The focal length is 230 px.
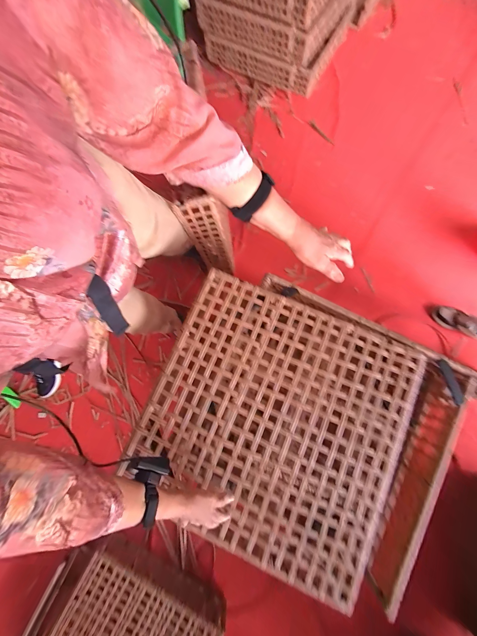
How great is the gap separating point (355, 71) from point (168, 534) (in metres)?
3.07

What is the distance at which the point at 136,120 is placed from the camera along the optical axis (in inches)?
8.84

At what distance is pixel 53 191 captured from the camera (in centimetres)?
20.1

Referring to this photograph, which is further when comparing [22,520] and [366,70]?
[366,70]

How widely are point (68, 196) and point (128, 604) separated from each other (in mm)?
1724

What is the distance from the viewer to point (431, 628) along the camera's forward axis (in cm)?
116.0

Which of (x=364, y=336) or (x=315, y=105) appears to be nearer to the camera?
(x=364, y=336)

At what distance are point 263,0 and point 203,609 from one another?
2.93 m

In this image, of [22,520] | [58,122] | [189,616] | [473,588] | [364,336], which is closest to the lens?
[58,122]

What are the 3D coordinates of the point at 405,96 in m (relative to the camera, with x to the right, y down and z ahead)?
(1.074, -1.423, 1.467)

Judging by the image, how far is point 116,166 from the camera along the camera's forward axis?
54.1cm

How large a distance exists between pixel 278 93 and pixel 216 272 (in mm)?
1608

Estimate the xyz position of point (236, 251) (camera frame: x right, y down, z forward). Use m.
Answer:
(-0.014, -0.400, 1.367)

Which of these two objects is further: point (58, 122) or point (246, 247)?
point (246, 247)

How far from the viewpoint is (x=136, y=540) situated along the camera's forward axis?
1.16 m

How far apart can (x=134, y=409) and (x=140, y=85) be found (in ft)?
4.47

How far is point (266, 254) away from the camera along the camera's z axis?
1.35 meters

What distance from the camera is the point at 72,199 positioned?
0.22 meters

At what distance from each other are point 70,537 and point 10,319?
0.29 metres

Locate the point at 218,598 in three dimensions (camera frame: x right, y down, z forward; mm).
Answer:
(-100, 1411, 1149)

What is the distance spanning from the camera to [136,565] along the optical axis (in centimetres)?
111.9

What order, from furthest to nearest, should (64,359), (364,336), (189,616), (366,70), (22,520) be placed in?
(366,70) > (189,616) > (364,336) > (64,359) > (22,520)

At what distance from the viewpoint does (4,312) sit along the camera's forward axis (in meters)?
0.19
